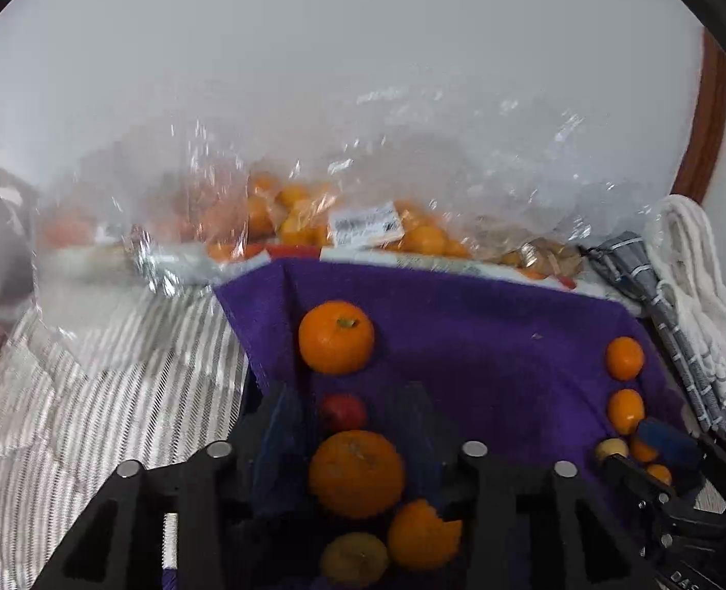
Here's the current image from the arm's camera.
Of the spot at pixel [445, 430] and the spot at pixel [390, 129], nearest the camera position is the spot at pixel [445, 430].
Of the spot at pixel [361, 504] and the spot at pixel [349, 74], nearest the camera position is the spot at pixel [361, 504].
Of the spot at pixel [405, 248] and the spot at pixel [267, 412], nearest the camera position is the spot at pixel [267, 412].
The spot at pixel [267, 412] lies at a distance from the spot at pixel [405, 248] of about 7.3 in.
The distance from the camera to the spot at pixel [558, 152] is 10.0 in.
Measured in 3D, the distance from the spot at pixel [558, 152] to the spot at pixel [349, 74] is 8.7 in.
